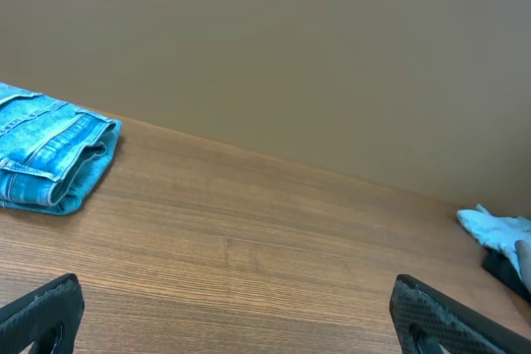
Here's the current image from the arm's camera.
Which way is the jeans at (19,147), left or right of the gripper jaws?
left
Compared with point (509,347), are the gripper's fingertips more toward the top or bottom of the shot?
top
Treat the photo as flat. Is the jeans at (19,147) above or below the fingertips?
above
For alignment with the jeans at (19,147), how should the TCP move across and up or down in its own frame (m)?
left by 0.226 metres, down by 0.042 metres
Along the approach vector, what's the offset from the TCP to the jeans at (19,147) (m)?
0.233 metres
